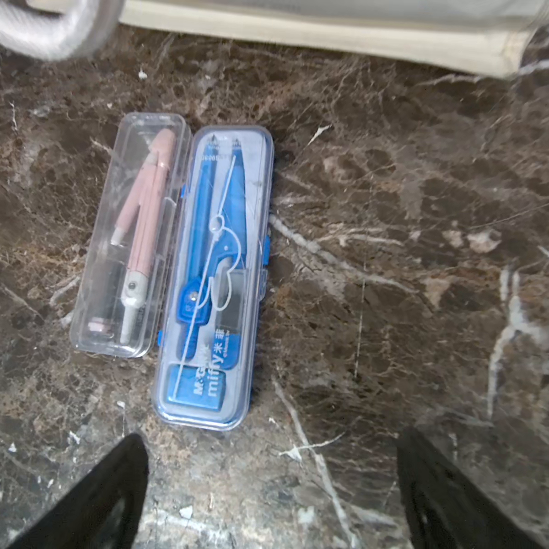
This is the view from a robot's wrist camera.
Give an estimate of the overall length of the blue plastic compass-set case. Give it in mm. Return JSON.
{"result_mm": 157}

Estimate the distance between the camera and the dark marble worktop. Give it in mm. Return JSON.
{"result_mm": 163}

What's the grasp width for the blue plastic compass-set case? Give it in mm. Return JSON.
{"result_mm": 53}

Kindly provide the distance between the dark marble worktop at (x=450, y=284) and the blue plastic compass-set case at (x=212, y=280). Give it in mm. Return JSON.
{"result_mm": 126}

